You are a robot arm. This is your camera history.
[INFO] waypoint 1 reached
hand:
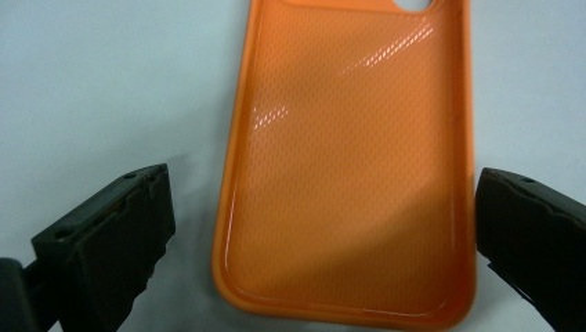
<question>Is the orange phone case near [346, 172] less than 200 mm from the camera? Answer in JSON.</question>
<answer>{"answer": true}</answer>
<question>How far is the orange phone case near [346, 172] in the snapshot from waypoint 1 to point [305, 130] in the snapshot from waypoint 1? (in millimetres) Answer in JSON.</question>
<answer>{"answer_mm": 19}</answer>
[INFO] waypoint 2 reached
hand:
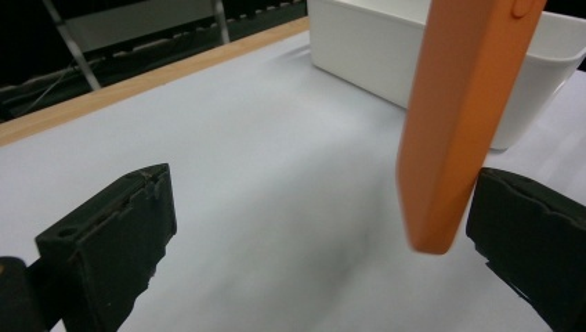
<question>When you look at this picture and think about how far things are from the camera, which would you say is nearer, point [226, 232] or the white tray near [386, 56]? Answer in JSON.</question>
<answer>{"answer": "point [226, 232]"}</answer>
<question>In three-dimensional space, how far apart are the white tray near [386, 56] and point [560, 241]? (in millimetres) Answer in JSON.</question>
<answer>{"answer_mm": 282}</answer>
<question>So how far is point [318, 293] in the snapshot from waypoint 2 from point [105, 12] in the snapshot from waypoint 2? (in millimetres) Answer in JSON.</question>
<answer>{"answer_mm": 1686}</answer>
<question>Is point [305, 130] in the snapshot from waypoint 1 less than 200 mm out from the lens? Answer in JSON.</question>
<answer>{"answer": true}</answer>
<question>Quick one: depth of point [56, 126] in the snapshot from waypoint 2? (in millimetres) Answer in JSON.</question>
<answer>{"answer_mm": 368}</answer>
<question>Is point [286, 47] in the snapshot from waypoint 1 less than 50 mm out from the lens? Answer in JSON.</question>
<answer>{"answer": false}</answer>
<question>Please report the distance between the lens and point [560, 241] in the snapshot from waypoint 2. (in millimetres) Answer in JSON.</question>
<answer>{"answer_mm": 64}</answer>
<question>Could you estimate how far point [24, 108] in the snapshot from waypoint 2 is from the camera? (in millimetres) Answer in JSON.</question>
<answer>{"answer_mm": 1531}</answer>
